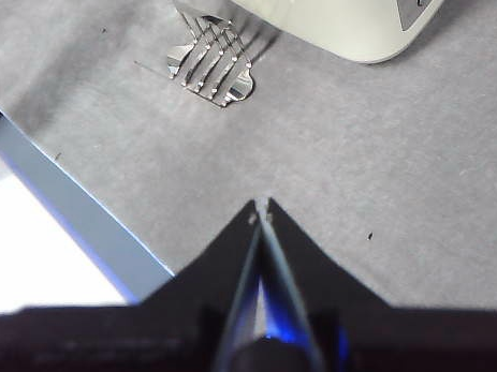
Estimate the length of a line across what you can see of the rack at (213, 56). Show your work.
True span ≈ 8.5 cm
Edges: (197, 94), (224, 20)
Apparent span = √((224 - 197)² + (94 - 20)²) = 79 px
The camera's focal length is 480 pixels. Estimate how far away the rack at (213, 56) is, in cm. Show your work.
Distance from the camera = focal length · true span / apparent span = 480 · 8.5 / 79 = 51.6 cm
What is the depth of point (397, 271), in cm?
37.5
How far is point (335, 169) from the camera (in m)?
0.421
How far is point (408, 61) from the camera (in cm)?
43.2
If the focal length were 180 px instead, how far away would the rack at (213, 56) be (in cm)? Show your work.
Distance from the camera = focal length · true span / apparent span = 180 · 8.5 / 79 = 19.4 cm
